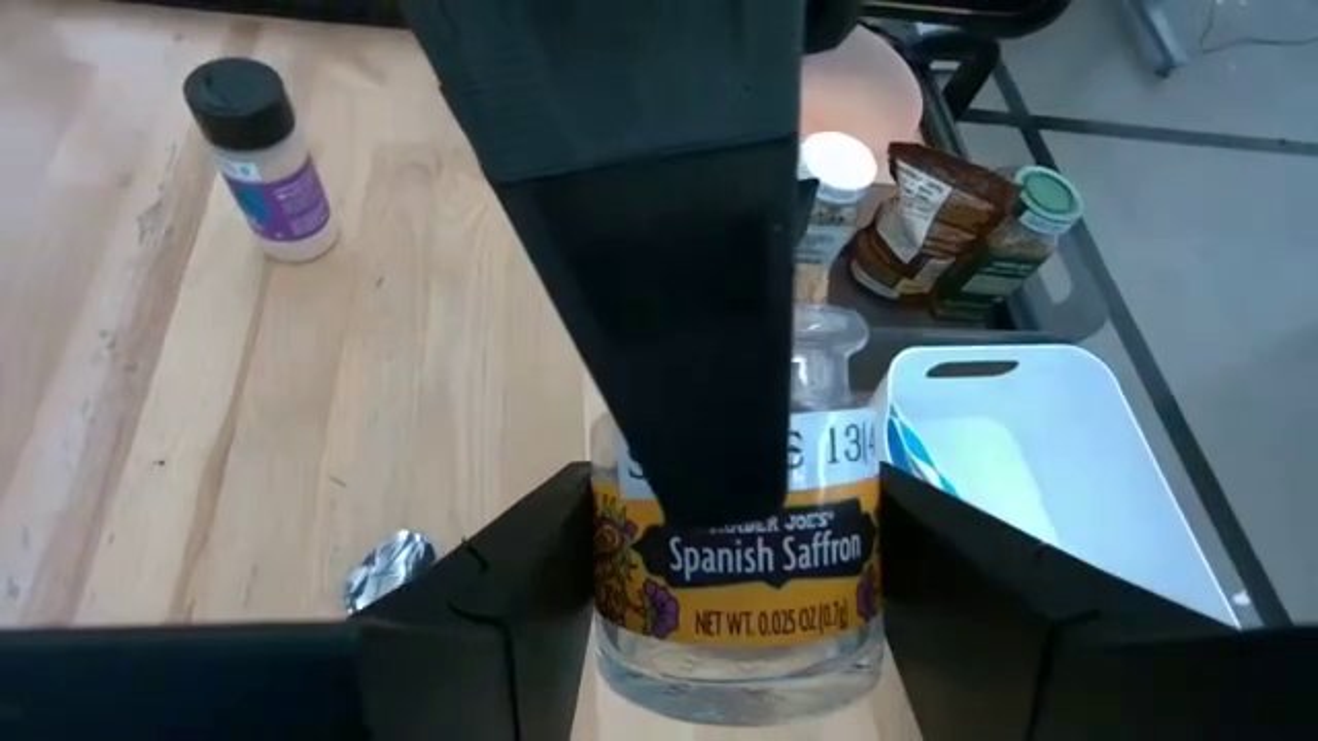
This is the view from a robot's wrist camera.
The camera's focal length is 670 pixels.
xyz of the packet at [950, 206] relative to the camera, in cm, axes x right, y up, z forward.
(16.8, 9.9, 38.7)
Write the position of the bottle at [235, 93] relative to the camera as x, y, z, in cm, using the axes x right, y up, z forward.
(-20.9, 13.9, 32.4)
